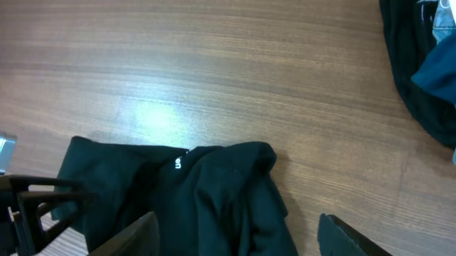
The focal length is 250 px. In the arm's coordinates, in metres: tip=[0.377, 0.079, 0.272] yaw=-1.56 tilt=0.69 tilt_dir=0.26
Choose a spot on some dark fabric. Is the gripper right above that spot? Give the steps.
Dark fabric: at (440, 75)
Where the gripper would land: (282, 201)
Offset right in the picture ≈ 0.183 m
Offset up in the picture ≈ 0.140 m
Picture right, in the arm's axes = (cos(yaw), sin(yaw)) = (cos(-1.56), sin(-1.56)) = (0.011, -1.000)
Picture up, in the arm's axes = (-sin(yaw), cos(yaw)) = (1.000, 0.011)
Move = offset right × picture right + offset up × picture up = 0.183 × (0.011, -1.000) + 0.140 × (1.000, 0.011) = (0.142, -0.181) m
Goal = tip + move = (0.377, 0.079) + (0.142, -0.181) = (0.519, -0.102) m
Length of the move = √(0.142² + (-0.181)²) = 0.230 m
Lined up (within 0.02 m)? 0.230 ≥ 0.02, so no
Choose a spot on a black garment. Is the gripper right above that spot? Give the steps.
Black garment: at (208, 190)
Where the gripper would land: (282, 201)
Offset right in the picture ≈ -0.088 m
Offset up in the picture ≈ 0.014 m
Picture right, in the arm's axes = (cos(yaw), sin(yaw)) = (cos(-1.56), sin(-1.56)) = (0.011, -1.000)
Picture up, in the arm's axes = (-sin(yaw), cos(yaw)) = (1.000, 0.011)
Move = offset right × picture right + offset up × picture up = -0.088 × (0.011, -1.000) + 0.014 × (1.000, 0.011) = (0.013, 0.088) m
Goal = tip + move = (0.377, 0.079) + (0.013, 0.088) = (0.390, 0.167) m
Length of the move = √(0.013² + 0.088²) = 0.089 m
Lined up (within 0.02 m)? 0.089 ≥ 0.02, so no
